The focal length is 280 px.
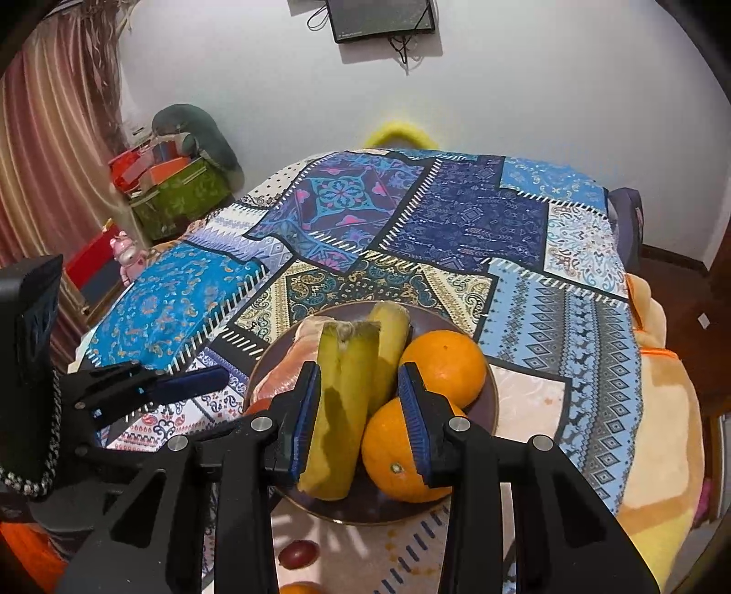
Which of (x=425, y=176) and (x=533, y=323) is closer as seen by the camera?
(x=533, y=323)

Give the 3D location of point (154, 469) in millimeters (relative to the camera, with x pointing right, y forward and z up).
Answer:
(-54, 51, -45)

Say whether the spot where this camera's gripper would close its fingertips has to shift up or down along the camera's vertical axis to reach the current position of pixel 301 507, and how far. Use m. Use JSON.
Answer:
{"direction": "down", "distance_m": 0.091}

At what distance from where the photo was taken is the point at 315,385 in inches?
4.12

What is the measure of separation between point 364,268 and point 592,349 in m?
0.266

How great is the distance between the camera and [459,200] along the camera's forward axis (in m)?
0.385

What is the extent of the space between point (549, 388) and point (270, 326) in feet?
0.884

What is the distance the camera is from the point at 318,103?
1023 millimetres

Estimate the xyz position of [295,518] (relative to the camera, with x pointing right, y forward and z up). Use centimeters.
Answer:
(-4.3, 15.2, -15.1)

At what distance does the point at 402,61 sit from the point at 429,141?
0.377m

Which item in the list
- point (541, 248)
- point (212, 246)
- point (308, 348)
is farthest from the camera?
point (212, 246)

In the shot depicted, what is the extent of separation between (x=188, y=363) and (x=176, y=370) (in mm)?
16

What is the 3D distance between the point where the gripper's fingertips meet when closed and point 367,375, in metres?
0.019

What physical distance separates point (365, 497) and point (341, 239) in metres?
0.305

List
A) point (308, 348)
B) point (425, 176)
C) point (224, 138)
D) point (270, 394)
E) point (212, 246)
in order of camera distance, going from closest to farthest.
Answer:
point (270, 394), point (308, 348), point (212, 246), point (425, 176), point (224, 138)

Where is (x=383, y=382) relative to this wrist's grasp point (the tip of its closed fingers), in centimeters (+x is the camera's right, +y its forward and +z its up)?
(1.7, 5.4, -1.6)

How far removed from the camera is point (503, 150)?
948 mm

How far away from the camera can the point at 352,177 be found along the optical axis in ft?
1.454

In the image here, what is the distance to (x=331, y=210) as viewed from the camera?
1.318ft

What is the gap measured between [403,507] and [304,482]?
0.063 m

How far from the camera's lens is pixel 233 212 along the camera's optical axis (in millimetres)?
448

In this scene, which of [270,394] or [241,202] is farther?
[241,202]

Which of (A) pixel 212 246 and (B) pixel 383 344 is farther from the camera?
(A) pixel 212 246

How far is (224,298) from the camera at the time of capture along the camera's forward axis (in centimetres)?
29.4

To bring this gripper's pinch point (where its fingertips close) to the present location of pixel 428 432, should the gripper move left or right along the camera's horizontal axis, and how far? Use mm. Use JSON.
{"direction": "right", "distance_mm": 20}

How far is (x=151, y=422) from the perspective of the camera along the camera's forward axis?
20.9 cm

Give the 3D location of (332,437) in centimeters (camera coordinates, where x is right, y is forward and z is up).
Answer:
(-1.3, 13.8, -7.1)
